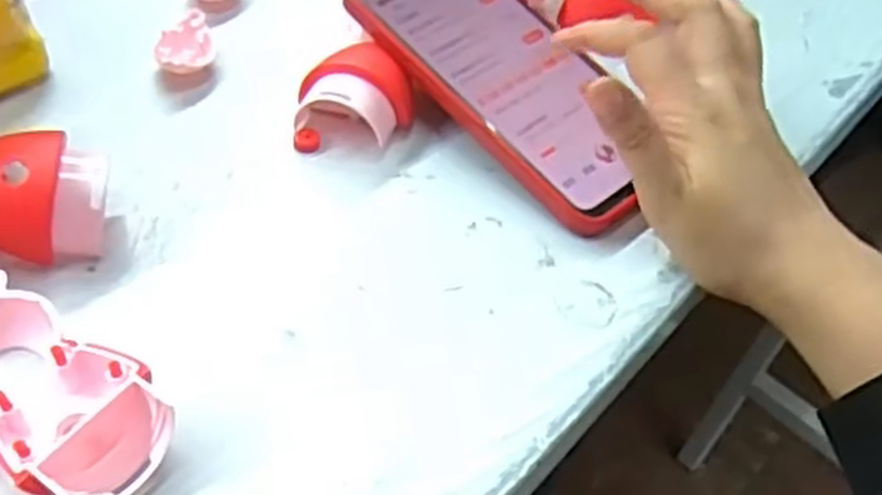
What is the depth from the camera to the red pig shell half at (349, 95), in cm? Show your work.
Edges: (298, 97), (415, 97)
Real size across the line of sight ≈ 5.3 cm
Size in the image = 415 - 298 = 117 px
Focal length ≈ 930 px
Distance = focal length × real size / size in the image = 930 × 5.3 / 117 = 42.1 cm
